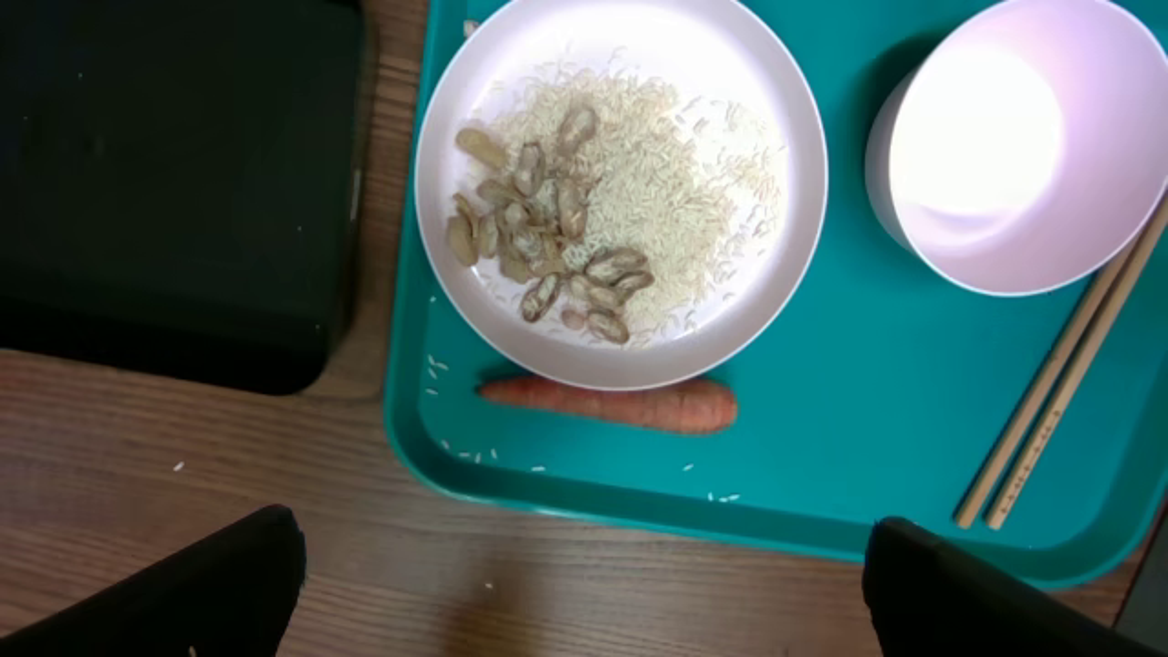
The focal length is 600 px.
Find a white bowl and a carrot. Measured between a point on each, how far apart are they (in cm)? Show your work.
White bowl: at (696, 42), depth ≈ 26.7 cm
Carrot: at (690, 409), depth ≈ 28.8 cm
Offset in the image plane ≈ 16.8 cm
Depth offset = 28.8 - 26.7 = 2.1 cm
Total distance = sqrt(offset in the image plane^2 + depth offset^2) = sqrt(16.8^2 + 2.1^2) = 16.9 cm
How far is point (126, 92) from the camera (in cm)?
27.2
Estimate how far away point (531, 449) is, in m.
0.316
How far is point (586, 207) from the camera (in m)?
0.270
